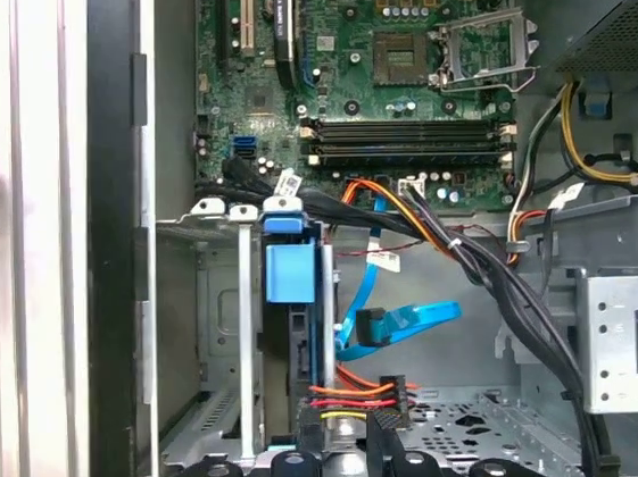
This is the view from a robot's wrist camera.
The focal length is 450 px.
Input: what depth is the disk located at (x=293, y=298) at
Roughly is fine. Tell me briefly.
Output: 20 centimetres, roughly.
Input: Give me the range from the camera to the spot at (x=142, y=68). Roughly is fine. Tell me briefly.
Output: Close to 20 centimetres.
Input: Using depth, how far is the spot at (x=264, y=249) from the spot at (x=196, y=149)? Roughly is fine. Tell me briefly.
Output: Close to 16 centimetres.
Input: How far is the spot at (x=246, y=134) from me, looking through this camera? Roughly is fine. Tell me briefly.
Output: 35 centimetres.
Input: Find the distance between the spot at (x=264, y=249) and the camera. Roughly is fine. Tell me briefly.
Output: The depth is 21 centimetres.
